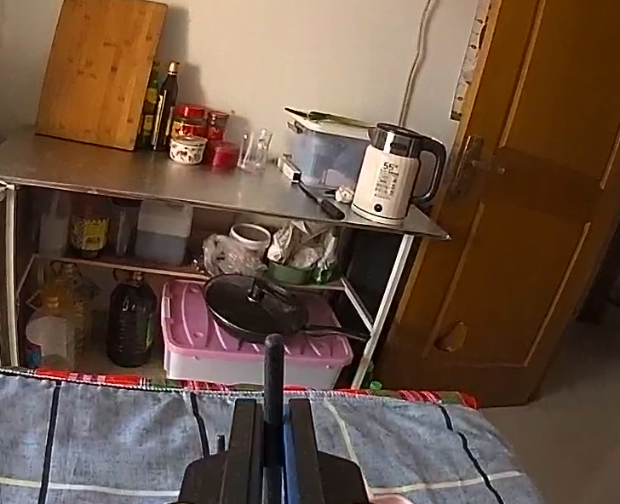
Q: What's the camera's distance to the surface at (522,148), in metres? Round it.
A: 1.49 metres
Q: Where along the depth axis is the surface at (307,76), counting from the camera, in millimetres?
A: 1594 millimetres
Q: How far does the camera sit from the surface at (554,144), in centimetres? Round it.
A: 151 centimetres
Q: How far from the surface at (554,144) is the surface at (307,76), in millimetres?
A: 813 millimetres
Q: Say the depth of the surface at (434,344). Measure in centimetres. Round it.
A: 173 centimetres
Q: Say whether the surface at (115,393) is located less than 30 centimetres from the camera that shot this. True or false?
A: false
